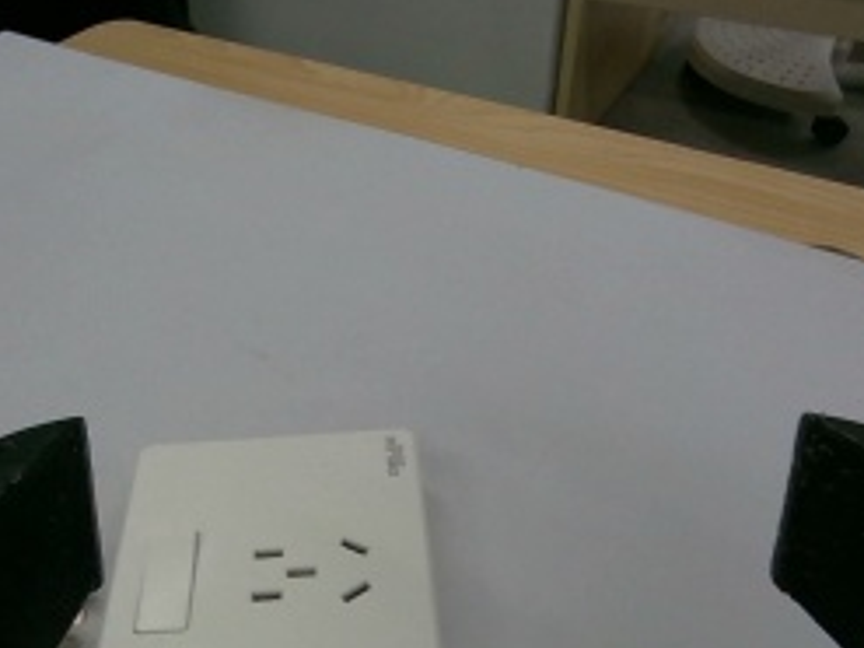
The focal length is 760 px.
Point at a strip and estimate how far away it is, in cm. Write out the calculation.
Position in the image: (278, 642)
Edges: (103, 623), (435, 623)
Apparent span = 435 - 103 = 332 px
Physical span ≈ 8.4 cm
Distance = focal length × physical span / apparent span = 760 × 8.4 / 332 = 19.2 cm
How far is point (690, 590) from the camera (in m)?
0.217
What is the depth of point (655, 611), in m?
0.213
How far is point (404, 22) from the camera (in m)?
1.401
